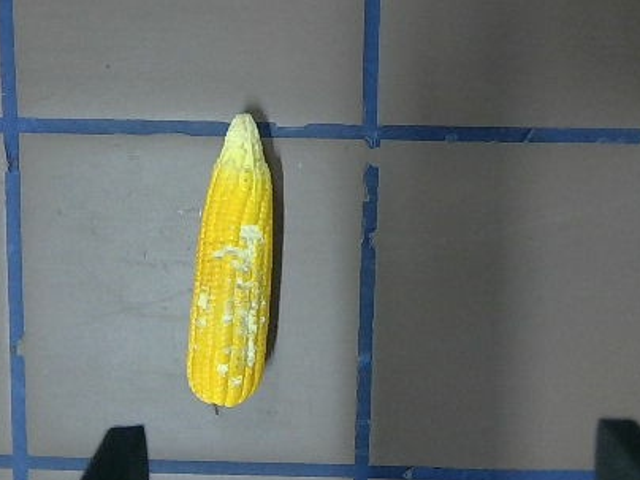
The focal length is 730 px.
Q1. the corn at column 228, row 328 less than 0.73 meters from the end effector fingertips
(yes/no)
A1. yes

